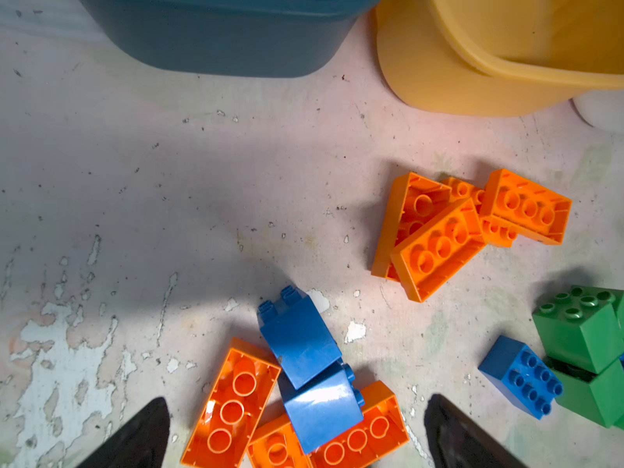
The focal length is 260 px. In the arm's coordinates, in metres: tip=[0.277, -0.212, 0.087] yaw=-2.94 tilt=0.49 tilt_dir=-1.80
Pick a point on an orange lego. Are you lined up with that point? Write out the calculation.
Orange lego: pixel (247, 377)
Going straight down, the gripper lands at: (274, 353)
Offset right in the image ≈ -0.014 m
Offset up in the image ≈ -0.019 m
Image right, in the arm's axes = (cos(yaw), sin(yaw)) = (cos(-2.94), sin(-2.94)) = (-0.980, -0.200)
Image up, in the arm's axes = (-sin(yaw), cos(yaw)) = (0.200, -0.980)
Move = offset right × image right + offset up × image up = -0.014 × (-0.980, -0.200) + (-0.019) × (0.200, -0.980) = (0.010, 0.021) m
New position = tip + move = (0.277, -0.212) + (0.010, 0.021) = (0.287, -0.191) m
Length of the move = √(0.010² + 0.021²) = 0.023 m
Lined up (within 0.02 m)? 0.023 ≥ 0.02, so no
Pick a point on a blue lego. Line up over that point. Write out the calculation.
Blue lego: pixel (512, 366)
Going straight down, the gripper lands at: (274, 353)
Offset right in the image ≈ 0.175 m
Offset up in the image ≈ -0.028 m
Image right, in the arm's axes = (cos(yaw), sin(yaw)) = (cos(-2.94), sin(-2.94)) = (-0.980, -0.200)
Image up, in the arm's axes = (-sin(yaw), cos(yaw)) = (0.200, -0.980)
Move = offset right × image right + offset up × image up = 0.175 × (-0.980, -0.200) + (-0.028) × (0.200, -0.980) = (-0.177, -0.008) m
New position = tip + move = (0.277, -0.212) + (-0.177, -0.008) = (0.100, -0.220) m
Length of the move = √((-0.177)² + (-0.008)²) = 0.177 m
Lined up to begin with (within 0.02 m)? 0.177 ≥ 0.02, so no
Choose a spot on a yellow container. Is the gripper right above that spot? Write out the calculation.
Yellow container: pixel (473, 57)
Going straight down, the gripper lands at: (274, 353)
Offset right in the image ≈ 0.085 m
Offset up in the image ≈ 0.133 m
Image right, in the arm's axes = (cos(yaw), sin(yaw)) = (cos(-2.94), sin(-2.94)) = (-0.980, -0.200)
Image up, in the arm's axes = (-sin(yaw), cos(yaw)) = (0.200, -0.980)
Move = offset right × image right + offset up × image up = 0.085 × (-0.980, -0.200) + 0.133 × (0.200, -0.980) = (-0.057, -0.147) m
New position = tip + move = (0.277, -0.212) + (-0.057, -0.147) = (0.220, -0.359) m
Length of the move = √((-0.057)² + (-0.147)²) = 0.158 m
Lined up (within 0.02 m)? 0.158 ≥ 0.02, so no
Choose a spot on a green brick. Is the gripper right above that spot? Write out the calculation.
Green brick: pixel (575, 322)
Going straight down, the gripper lands at: (274, 353)
Offset right in the image ≈ 0.219 m
Offset up in the image ≈ 0.002 m
Image right, in the arm's axes = (cos(yaw), sin(yaw)) = (cos(-2.94), sin(-2.94)) = (-0.980, -0.200)
Image up, in the arm's axes = (-sin(yaw), cos(yaw)) = (0.200, -0.980)
Move = offset right × image right + offset up × image up = 0.219 × (-0.980, -0.200) + 0.002 × (0.200, -0.980) = (-0.214, -0.046) m
New position = tip + move = (0.277, -0.212) + (-0.214, -0.046) = (0.063, -0.258) m
Length of the move = √((-0.214)² + (-0.046)²) = 0.219 m
Lined up (within 0.02 m)? 0.219 ≥ 0.02, so no
